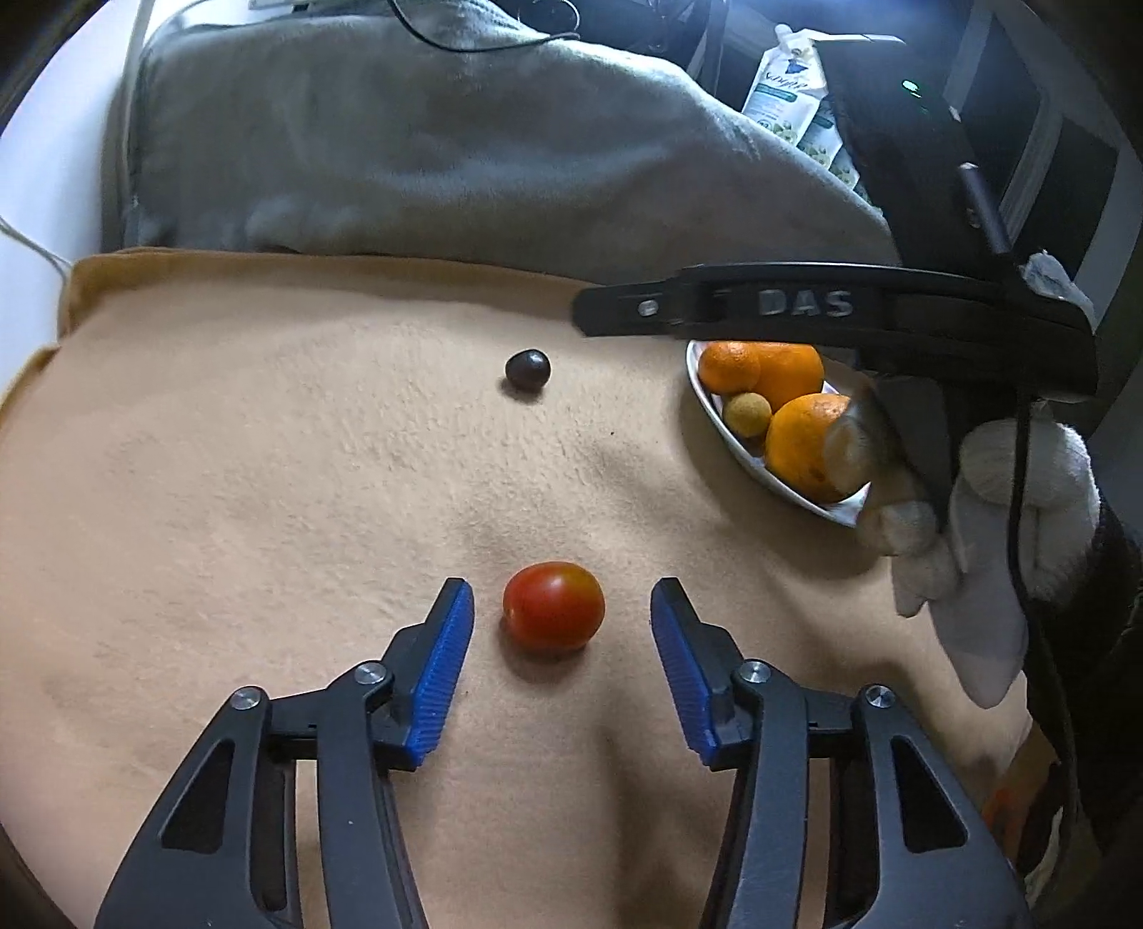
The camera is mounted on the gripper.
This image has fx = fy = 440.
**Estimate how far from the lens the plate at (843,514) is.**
Measured from the camera, the plate at (843,514) is 21.2 centimeters away.

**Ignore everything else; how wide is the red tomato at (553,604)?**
In reality, the red tomato at (553,604) is 3.2 centimeters wide.

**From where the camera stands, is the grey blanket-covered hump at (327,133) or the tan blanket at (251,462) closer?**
Comparing the grey blanket-covered hump at (327,133) and the tan blanket at (251,462), the smaller distance from the camera belongs to the tan blanket.

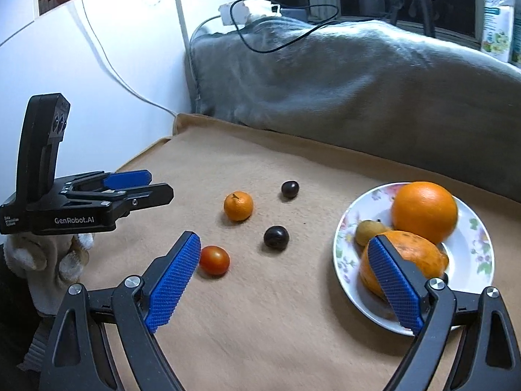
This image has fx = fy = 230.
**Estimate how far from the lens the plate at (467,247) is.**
Measured from the camera, the plate at (467,247) is 17.5 centimeters away.

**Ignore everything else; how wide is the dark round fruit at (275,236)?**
In reality, the dark round fruit at (275,236) is 2.6 centimeters wide.

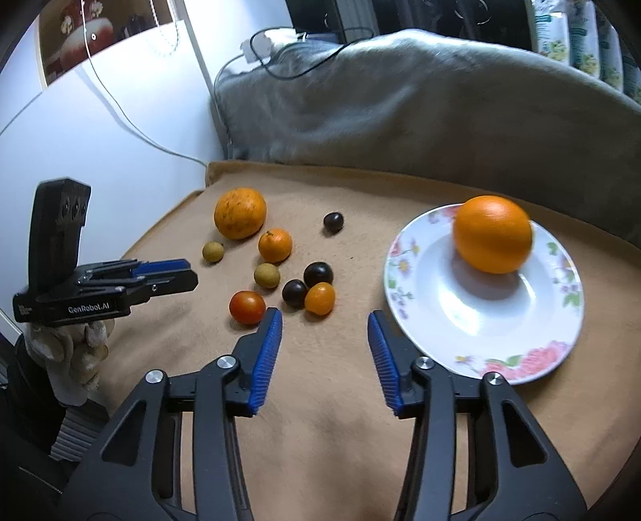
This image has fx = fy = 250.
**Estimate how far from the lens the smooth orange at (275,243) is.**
Measured from the camera, the smooth orange at (275,243) is 25.0 centimeters away.

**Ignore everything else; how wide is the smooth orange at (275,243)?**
In reality, the smooth orange at (275,243) is 3.7 centimeters wide.

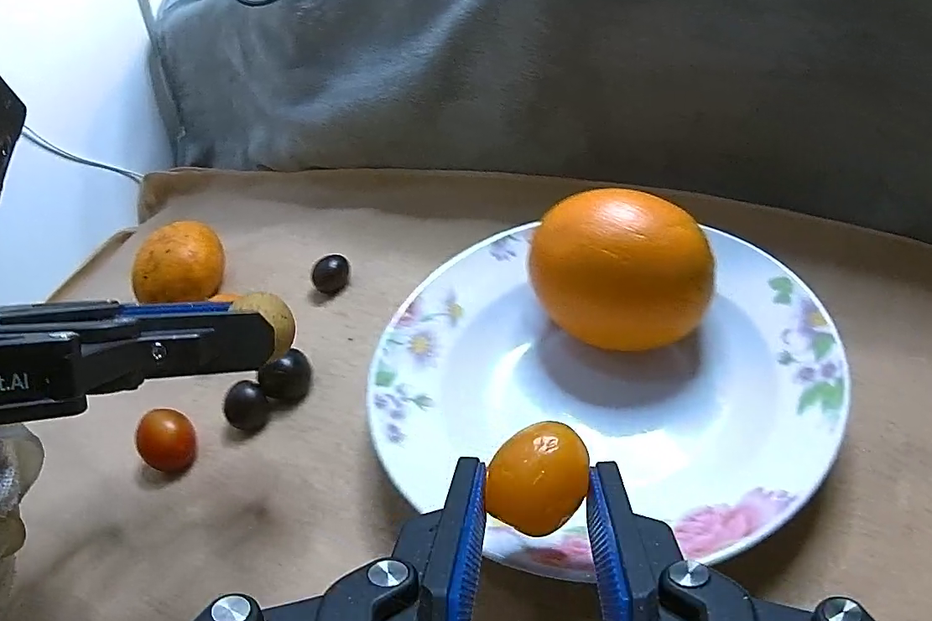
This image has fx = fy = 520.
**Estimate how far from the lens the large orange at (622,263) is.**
Measured from the camera, the large orange at (622,263) is 17.9 centimeters away.

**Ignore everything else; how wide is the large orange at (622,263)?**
In reality, the large orange at (622,263) is 7.2 centimeters wide.

